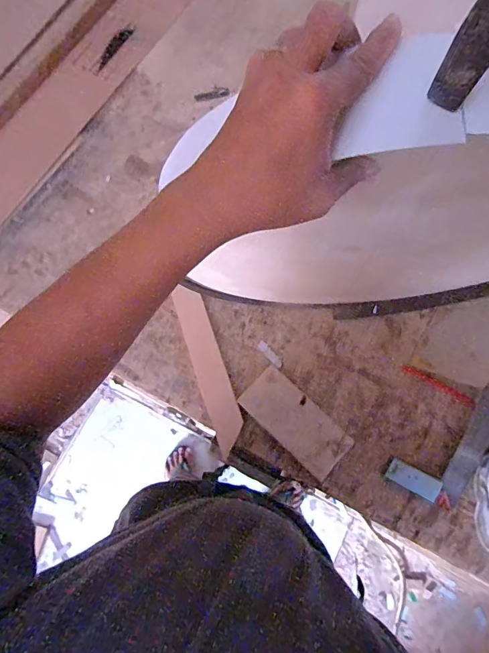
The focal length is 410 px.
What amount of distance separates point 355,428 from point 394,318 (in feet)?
0.691

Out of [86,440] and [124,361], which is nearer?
[124,361]

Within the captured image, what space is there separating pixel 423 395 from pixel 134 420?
39.03 inches

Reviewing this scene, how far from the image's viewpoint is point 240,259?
0.700 meters

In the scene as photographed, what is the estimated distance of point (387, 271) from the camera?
0.697 meters

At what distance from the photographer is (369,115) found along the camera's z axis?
0.263 m

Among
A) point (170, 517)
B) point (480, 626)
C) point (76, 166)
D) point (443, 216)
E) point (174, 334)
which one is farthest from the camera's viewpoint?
point (480, 626)

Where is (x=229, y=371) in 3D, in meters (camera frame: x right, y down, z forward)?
(-0.026, 0.078, 0.704)

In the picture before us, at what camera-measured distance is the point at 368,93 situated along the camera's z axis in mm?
264

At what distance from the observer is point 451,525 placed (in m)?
0.645

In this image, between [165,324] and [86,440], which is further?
[86,440]

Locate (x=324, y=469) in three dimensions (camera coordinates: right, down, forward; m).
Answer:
(0.130, 0.232, 0.660)

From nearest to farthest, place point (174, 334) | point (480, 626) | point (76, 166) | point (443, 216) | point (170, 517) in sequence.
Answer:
1. point (170, 517)
2. point (443, 216)
3. point (174, 334)
4. point (76, 166)
5. point (480, 626)

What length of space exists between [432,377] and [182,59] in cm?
82.6

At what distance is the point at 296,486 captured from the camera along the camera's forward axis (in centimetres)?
65.5

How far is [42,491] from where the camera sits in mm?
1304

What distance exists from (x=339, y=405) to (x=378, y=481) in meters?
0.133

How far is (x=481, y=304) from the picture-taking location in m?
0.690

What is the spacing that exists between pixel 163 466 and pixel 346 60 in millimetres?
1328

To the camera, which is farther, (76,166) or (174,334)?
(76,166)

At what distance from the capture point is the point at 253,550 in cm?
46.1

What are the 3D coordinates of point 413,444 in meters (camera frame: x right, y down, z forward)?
(0.281, 0.196, 0.676)

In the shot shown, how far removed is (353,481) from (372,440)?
0.074 metres
